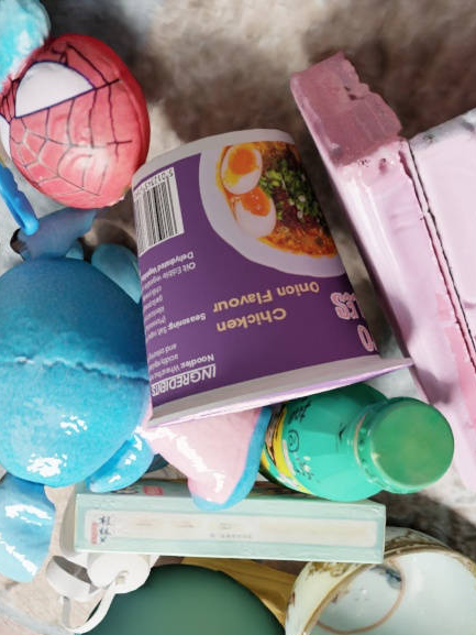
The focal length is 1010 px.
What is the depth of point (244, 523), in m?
0.664
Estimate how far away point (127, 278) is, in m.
0.609
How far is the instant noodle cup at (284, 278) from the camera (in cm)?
48.8
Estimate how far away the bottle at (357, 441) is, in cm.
57.0
